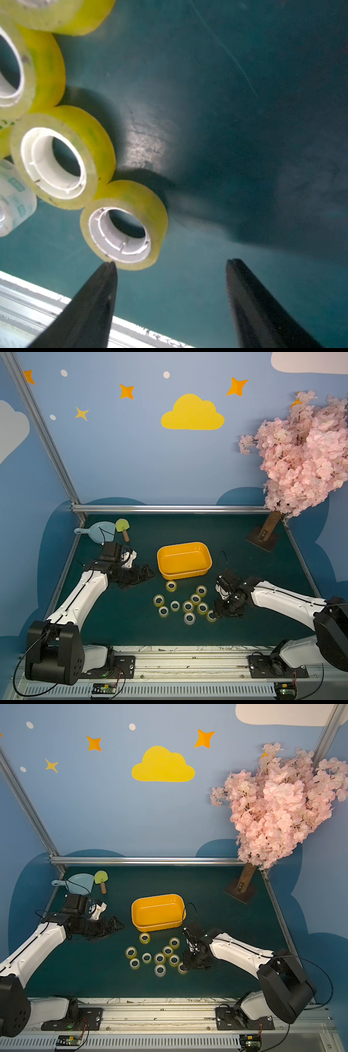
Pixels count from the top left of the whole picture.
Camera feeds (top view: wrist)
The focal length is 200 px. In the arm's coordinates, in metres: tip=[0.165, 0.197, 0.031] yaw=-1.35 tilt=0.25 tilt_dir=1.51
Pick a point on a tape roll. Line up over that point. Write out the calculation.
Tape roll: at (151, 210)
Going straight down, the gripper lands at: (176, 240)
Error right in the picture ≈ -0.012 m
Error up in the picture ≈ 0.026 m
Picture right, in the arm's axes = (cos(yaw), sin(yaw)) = (cos(-1.35), sin(-1.35)) = (0.219, -0.976)
Picture up, in the arm's axes = (-sin(yaw), cos(yaw)) = (0.976, 0.219)
Move = error right × picture right + error up × picture up = -0.012 × (0.219, -0.976) + 0.026 × (0.976, 0.219) = (0.023, 0.017) m
Target = tip + move = (0.165, 0.197) + (0.023, 0.017) = (0.188, 0.214) m
Length of the move = √(0.023² + 0.017²) = 0.029 m
Lined up before the move (within 0.02 m)? 0.029 ≥ 0.02, so no
